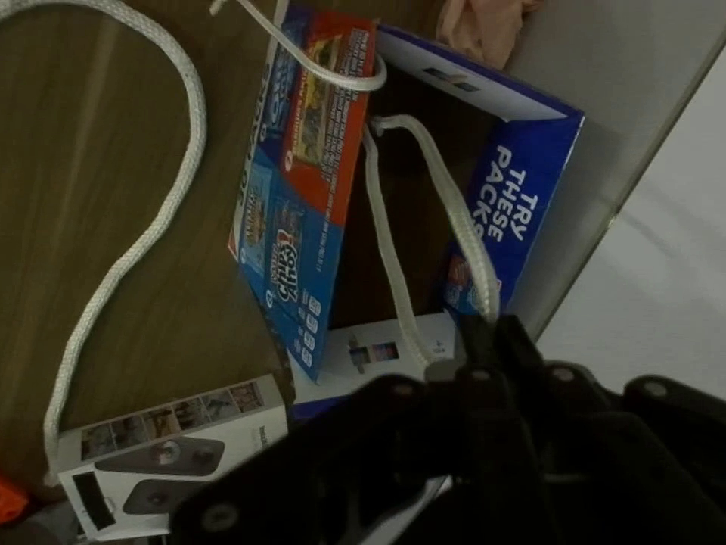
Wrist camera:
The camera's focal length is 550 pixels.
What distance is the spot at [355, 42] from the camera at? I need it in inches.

12.4

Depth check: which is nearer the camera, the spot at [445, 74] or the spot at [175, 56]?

spot at [445, 74]

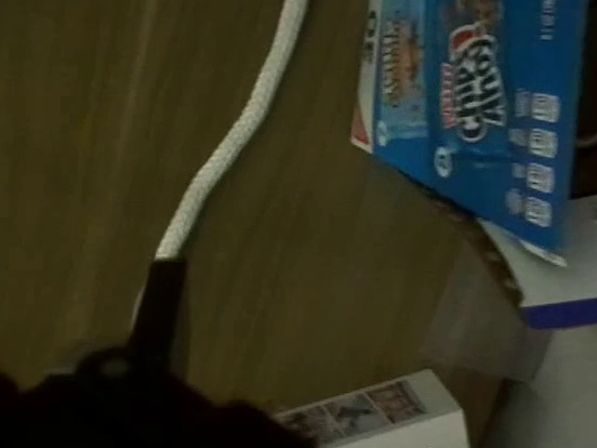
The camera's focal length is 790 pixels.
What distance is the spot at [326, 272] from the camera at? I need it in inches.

21.9

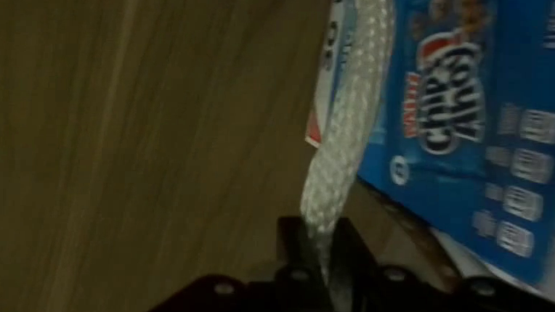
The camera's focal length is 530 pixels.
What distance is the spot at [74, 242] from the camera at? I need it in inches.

15.4

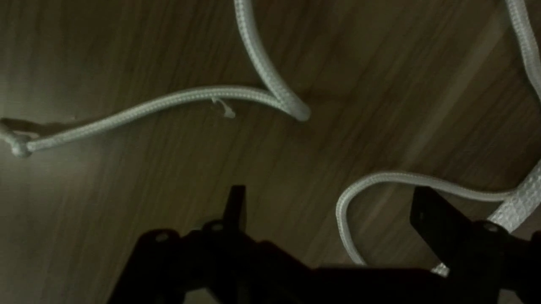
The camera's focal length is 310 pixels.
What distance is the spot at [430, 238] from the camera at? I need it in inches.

5.6

